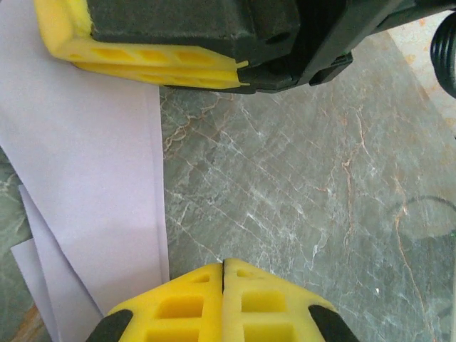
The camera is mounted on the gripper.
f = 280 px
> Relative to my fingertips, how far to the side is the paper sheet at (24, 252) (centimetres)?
5.4 centimetres left
